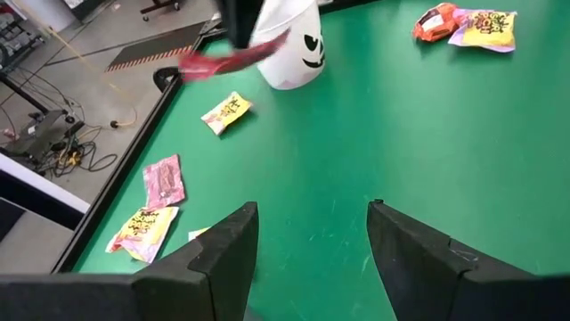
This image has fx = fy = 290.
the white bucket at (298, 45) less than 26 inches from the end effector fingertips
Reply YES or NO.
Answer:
YES.
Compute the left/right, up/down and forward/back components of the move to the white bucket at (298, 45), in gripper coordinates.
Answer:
Right 0.2 inches / up 2.9 inches / forward 14.1 inches.
